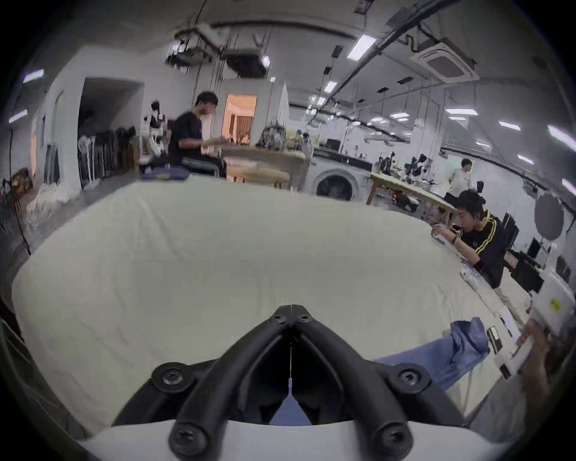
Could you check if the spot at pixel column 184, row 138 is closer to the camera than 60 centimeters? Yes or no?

No

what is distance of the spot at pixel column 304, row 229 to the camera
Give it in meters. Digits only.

0.599

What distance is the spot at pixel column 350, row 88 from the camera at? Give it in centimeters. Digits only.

602.7

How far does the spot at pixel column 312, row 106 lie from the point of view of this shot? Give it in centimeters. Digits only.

671.3

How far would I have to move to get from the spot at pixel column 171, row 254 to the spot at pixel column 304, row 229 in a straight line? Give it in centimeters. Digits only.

42.6

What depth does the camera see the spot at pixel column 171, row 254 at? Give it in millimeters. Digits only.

344

